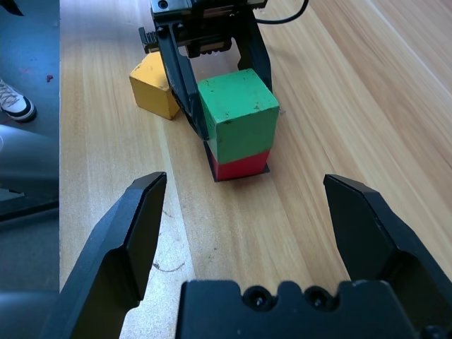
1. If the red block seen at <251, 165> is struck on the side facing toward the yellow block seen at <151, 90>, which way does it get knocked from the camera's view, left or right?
right
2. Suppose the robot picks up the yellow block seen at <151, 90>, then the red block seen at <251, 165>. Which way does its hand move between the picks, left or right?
right
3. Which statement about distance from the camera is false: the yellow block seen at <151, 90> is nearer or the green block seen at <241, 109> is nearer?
the yellow block is nearer
